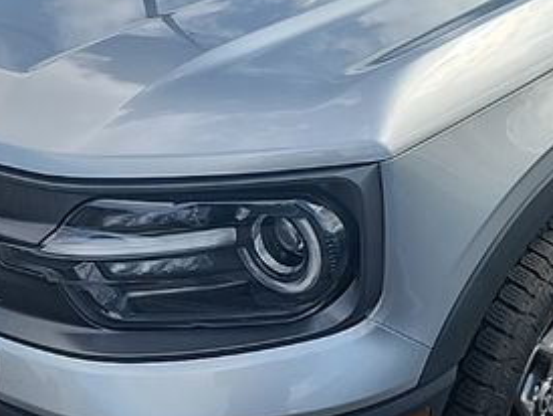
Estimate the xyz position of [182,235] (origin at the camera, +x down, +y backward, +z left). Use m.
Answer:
(0.04, -1.62, 0.15)

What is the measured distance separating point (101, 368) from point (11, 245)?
0.25m

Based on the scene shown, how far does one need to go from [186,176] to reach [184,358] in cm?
29

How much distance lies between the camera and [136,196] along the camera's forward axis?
1598 mm

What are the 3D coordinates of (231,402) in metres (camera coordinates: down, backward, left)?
(0.30, -1.61, 0.07)

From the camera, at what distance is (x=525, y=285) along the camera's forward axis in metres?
1.94

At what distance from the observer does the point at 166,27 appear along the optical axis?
1935mm

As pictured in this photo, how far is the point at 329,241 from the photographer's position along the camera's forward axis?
1612 mm

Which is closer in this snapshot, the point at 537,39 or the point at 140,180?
the point at 140,180

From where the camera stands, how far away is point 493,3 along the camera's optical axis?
197 centimetres

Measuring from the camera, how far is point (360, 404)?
1645 millimetres

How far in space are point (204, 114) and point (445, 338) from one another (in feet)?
1.83

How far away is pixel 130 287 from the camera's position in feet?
5.47

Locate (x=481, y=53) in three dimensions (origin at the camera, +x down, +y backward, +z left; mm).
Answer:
(-280, -1798, -372)

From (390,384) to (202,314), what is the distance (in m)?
0.33

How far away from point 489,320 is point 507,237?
0.18 meters

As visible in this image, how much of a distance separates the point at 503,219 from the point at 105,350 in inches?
28.5

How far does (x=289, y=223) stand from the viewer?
1617mm

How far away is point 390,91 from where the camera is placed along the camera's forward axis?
5.40ft

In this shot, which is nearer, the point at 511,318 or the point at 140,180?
the point at 140,180

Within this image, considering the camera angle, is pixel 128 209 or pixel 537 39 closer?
pixel 128 209
